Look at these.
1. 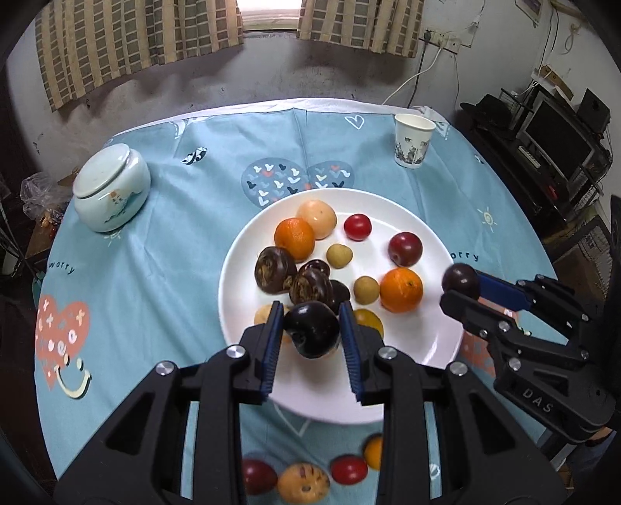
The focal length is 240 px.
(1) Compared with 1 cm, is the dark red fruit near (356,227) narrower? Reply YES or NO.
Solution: NO
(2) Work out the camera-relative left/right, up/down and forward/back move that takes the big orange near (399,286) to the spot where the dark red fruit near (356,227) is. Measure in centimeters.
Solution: Left by 3.2 cm; up by 6.0 cm; forward by 5.1 cm
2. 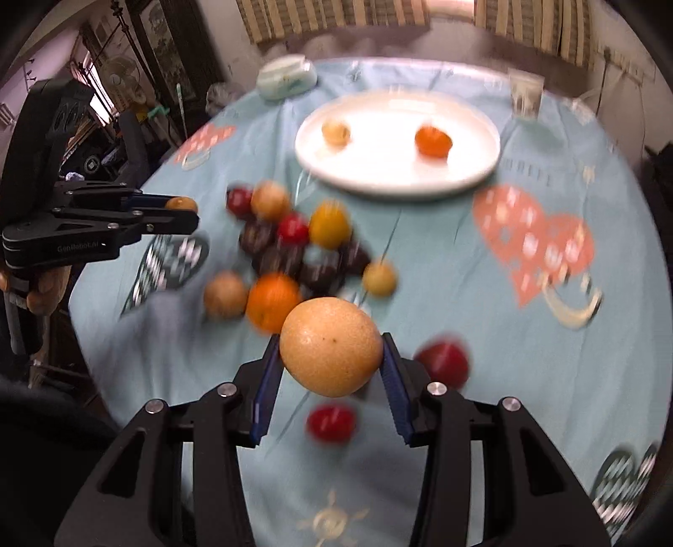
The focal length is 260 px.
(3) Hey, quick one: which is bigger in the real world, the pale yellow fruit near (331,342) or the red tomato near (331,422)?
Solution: The pale yellow fruit
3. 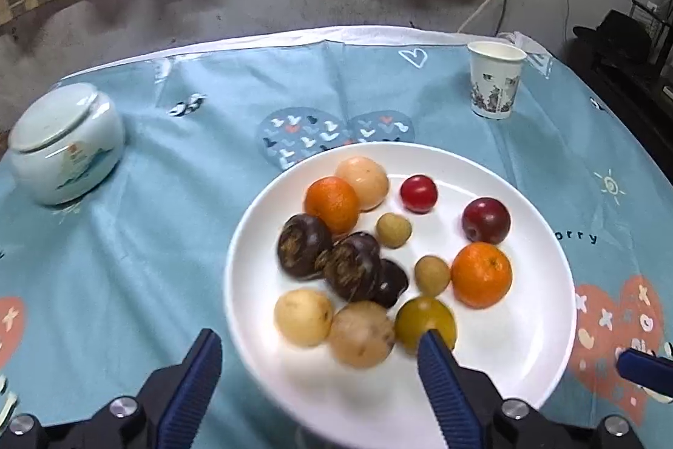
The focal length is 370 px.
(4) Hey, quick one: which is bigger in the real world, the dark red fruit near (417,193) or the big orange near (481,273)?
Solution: The big orange
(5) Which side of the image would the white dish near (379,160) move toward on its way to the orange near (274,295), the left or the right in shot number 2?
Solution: Left
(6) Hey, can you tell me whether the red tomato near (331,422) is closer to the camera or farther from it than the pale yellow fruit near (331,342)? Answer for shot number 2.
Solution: Farther
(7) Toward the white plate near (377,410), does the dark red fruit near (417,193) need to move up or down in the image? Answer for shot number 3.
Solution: Down
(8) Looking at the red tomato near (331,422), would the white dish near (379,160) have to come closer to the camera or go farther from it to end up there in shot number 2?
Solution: Closer
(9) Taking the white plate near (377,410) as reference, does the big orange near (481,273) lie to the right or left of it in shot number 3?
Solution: Right
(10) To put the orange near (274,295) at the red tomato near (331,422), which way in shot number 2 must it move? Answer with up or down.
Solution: Down
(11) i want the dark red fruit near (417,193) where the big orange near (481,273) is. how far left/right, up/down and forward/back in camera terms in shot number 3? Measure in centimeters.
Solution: Right by 2.9 cm; down by 5.9 cm; back by 5.9 cm
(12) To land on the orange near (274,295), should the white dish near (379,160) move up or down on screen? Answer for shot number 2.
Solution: Down
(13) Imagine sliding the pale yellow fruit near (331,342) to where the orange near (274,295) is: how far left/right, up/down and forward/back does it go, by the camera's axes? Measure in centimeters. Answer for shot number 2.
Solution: Left by 4.1 cm; up by 1.1 cm; forward by 8.6 cm
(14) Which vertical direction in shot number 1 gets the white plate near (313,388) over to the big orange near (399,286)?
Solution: Up
